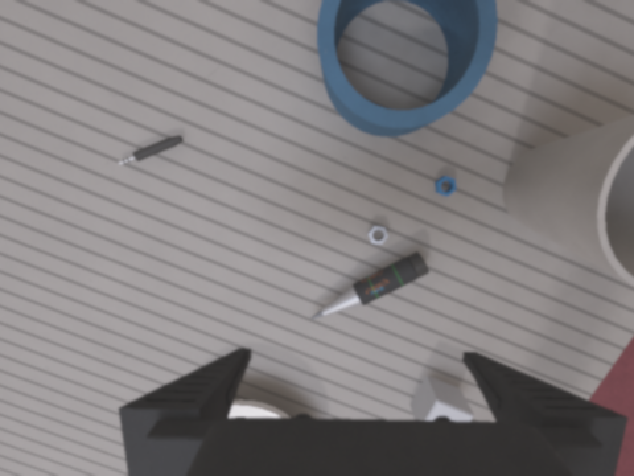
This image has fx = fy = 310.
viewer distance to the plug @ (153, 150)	0.23 m
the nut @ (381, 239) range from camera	0.23 m
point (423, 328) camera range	0.25 m
